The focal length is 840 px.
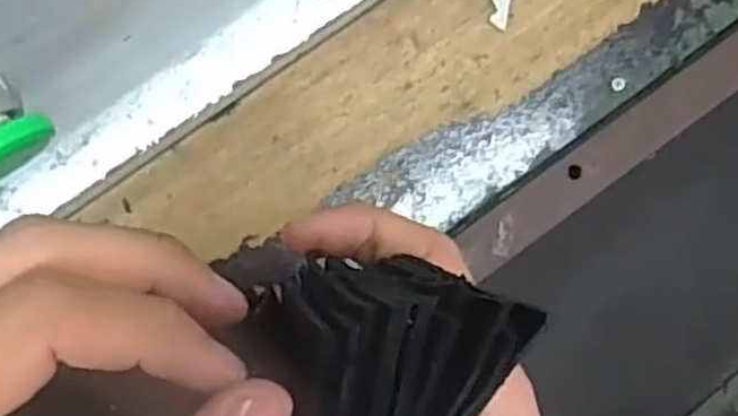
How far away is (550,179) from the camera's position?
0.46 m

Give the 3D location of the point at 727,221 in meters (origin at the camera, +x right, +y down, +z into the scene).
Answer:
(0.639, 0.023, 1.494)

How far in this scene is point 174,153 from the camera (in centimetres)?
47.0

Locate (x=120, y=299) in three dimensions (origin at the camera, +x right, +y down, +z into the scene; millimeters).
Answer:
(-50, 18, 168)

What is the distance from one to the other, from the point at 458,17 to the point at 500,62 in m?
0.04

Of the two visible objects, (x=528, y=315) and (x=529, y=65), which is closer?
(x=528, y=315)

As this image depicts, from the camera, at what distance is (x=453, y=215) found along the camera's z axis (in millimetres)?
486

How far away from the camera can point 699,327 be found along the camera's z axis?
1489mm

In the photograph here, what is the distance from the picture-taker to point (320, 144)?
0.48 metres

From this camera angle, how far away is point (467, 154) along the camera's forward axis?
489 mm

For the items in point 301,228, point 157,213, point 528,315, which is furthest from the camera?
point 157,213

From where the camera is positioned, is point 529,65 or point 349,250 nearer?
point 349,250

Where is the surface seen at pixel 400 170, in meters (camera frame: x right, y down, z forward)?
(0.018, -0.022, 0.485)

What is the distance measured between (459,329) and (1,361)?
0.300ft

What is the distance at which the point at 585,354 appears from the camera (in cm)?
143.7

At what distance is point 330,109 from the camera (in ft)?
1.58

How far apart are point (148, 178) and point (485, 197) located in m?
0.19

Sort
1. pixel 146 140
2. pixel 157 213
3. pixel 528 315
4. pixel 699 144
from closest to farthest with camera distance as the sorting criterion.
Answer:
pixel 528 315 → pixel 146 140 → pixel 157 213 → pixel 699 144

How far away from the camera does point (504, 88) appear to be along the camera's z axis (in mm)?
494

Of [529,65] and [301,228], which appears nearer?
[301,228]

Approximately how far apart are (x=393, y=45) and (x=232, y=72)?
123 mm

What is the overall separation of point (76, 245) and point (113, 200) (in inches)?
11.52

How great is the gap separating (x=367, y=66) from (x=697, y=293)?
1.18 metres
